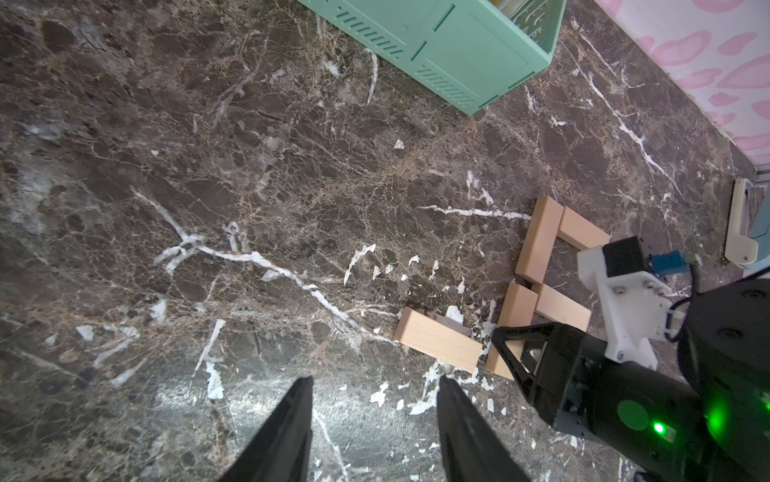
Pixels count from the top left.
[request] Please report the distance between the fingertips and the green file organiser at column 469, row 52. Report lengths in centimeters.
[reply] 23.3 centimeters
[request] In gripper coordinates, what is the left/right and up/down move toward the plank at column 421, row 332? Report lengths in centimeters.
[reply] 4.0 centimeters right; 9.0 centimeters down
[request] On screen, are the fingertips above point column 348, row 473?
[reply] yes
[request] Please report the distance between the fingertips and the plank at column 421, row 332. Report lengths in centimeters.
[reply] 15.5 centimeters
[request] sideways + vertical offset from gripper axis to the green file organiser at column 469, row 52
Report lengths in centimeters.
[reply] 7.3 centimeters right; 11.5 centimeters up
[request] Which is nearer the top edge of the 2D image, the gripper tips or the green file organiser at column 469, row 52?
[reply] the green file organiser at column 469, row 52
